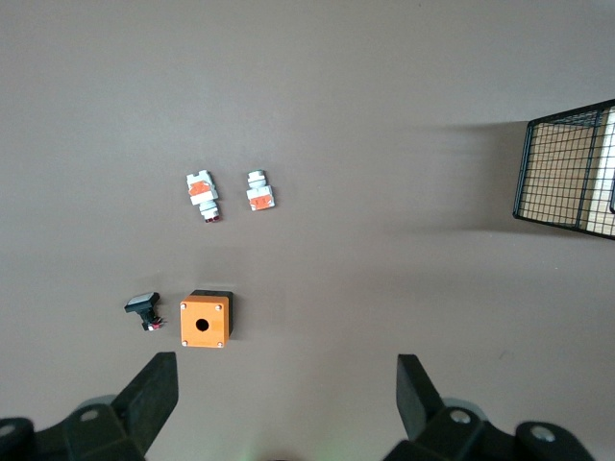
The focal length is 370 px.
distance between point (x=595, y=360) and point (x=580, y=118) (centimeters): 43.8
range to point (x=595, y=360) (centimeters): 65.3
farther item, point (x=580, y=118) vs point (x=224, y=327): point (x=224, y=327)
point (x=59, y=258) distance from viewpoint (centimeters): 66.0
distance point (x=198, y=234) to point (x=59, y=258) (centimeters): 25.9
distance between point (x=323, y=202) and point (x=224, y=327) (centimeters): 26.2
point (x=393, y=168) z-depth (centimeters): 61.3
